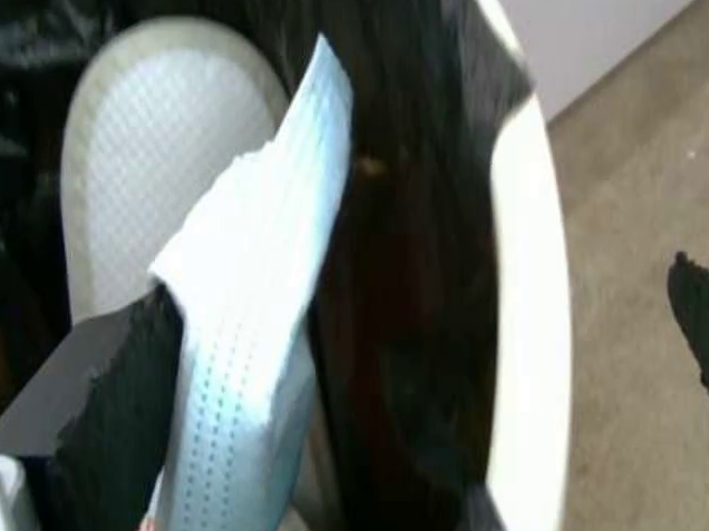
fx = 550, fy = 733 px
* **distance camera to the surface at 152,382 (mm):** 106
* **camera-to-surface at 73,394 distance (mm):** 87
* **far object the surface at 668,333 vs the surface at 573,106:** surface at 573,106
* **the surface at 116,409 ↔ the surface at 73,394 distance (mm):** 8
* **camera-to-surface at 635,464 distance (mm):** 507
* **depth at the surface at 649,32 (mm):** 955
* **the surface at 116,409 depth (from camera) (mm):** 93
* **true distance the surface at 635,464 to the surface at 573,106 (mm):** 535
